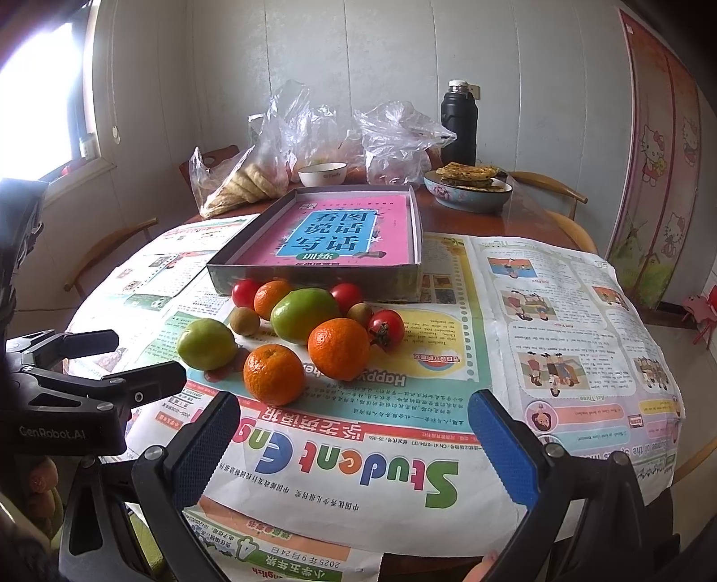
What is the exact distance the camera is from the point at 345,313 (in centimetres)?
23.4

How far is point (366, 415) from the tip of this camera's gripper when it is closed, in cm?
4.9

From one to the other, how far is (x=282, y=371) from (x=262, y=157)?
0.544m

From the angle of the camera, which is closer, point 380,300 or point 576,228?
point 380,300

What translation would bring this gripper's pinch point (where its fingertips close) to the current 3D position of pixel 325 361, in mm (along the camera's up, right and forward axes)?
(5, -21, 46)

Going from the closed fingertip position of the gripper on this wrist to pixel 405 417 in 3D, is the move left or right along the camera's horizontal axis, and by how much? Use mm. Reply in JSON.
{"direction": "right", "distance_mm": 31}

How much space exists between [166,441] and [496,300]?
1.033 feet

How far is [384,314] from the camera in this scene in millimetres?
209

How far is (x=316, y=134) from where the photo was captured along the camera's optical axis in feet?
1.818

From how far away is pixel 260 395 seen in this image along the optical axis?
0.532 ft

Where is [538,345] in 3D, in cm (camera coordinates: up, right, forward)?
(-2.9, 16.1, 20.2)

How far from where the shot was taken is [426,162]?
526 mm

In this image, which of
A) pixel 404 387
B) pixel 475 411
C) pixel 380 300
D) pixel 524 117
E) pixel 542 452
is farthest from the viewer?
pixel 524 117

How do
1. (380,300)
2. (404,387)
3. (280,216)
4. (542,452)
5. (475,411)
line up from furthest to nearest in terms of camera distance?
(280,216) > (380,300) > (404,387) > (475,411) > (542,452)

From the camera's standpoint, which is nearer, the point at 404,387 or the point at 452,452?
the point at 452,452

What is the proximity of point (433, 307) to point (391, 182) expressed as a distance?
40.7 cm

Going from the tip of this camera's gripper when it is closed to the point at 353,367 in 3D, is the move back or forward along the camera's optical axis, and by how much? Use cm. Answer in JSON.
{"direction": "forward", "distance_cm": 4.6}

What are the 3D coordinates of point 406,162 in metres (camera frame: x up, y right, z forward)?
(0.315, 0.106, 0.507)

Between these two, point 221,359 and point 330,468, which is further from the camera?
point 221,359

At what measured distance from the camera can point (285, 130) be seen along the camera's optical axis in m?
0.534

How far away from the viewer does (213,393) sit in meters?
0.183

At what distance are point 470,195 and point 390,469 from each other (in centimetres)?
44.4

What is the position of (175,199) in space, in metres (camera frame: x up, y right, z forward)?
(0.576, -0.913, 1.096)

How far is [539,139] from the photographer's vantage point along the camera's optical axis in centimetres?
89.2

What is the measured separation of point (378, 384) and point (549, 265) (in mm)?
290

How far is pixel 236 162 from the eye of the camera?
49.5cm

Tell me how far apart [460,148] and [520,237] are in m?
0.383
